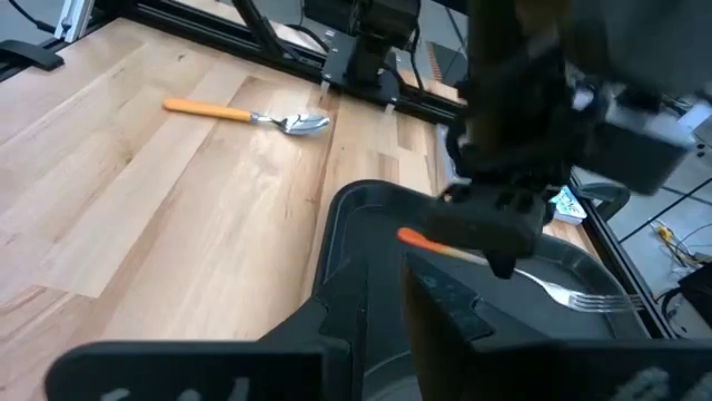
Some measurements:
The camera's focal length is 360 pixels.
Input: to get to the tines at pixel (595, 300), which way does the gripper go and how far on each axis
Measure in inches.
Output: You'd move 10.7 inches to the right, 7.7 inches down and 10.0 inches forward.
